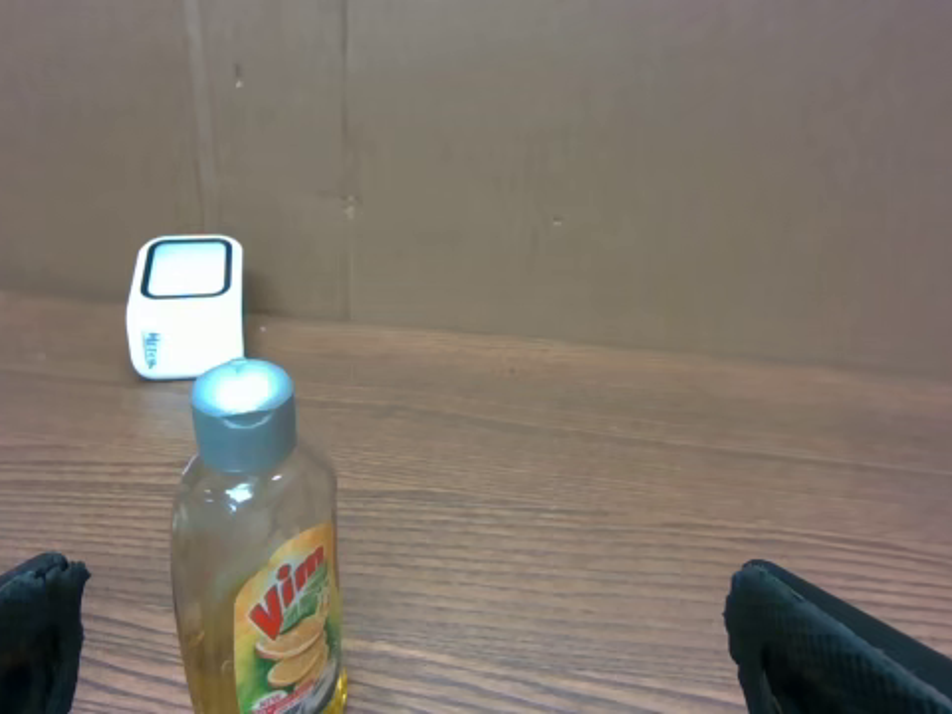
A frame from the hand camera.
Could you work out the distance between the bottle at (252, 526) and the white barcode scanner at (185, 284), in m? 0.383 meters.
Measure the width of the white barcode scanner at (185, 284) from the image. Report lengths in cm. 8.8 centimeters.
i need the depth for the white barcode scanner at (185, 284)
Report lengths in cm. 53.5 centimeters.
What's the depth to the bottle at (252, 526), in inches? 7.8 inches.
